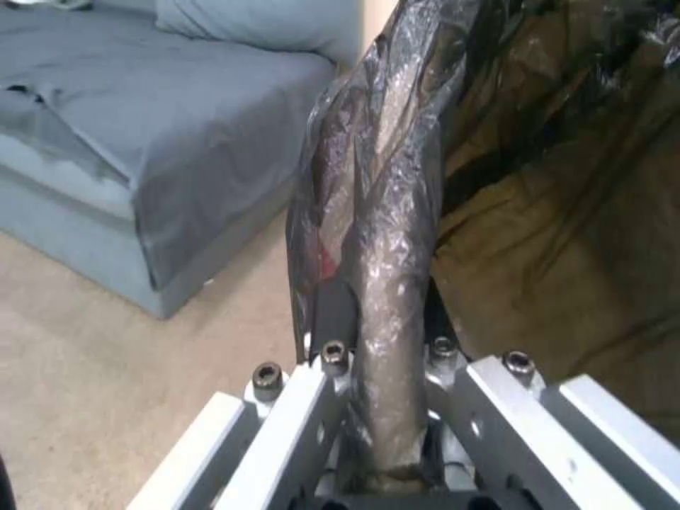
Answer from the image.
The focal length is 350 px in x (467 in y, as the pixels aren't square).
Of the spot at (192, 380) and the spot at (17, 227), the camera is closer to the spot at (192, 380).
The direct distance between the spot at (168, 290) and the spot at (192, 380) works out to 12.8 centimetres.
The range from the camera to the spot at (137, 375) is 56.8 centimetres.
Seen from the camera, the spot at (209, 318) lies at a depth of 67.3 centimetres.
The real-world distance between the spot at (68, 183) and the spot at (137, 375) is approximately 26.5 centimetres.
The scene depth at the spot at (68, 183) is 56.9 centimetres.
